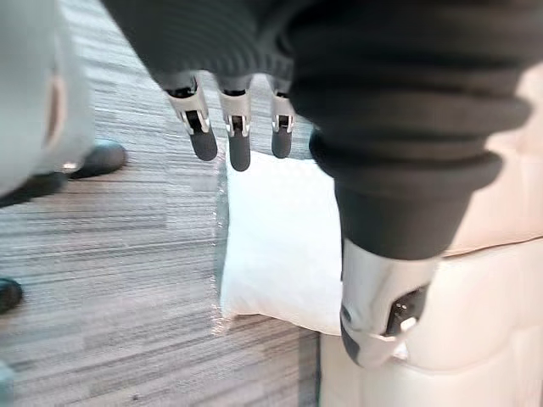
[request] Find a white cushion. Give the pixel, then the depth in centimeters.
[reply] (280, 237), 47.8 cm
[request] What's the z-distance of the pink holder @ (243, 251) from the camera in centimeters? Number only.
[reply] No pink holder in this image
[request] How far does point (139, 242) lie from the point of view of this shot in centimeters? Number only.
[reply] 54.1
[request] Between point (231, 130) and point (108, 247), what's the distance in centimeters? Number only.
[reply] 49.0
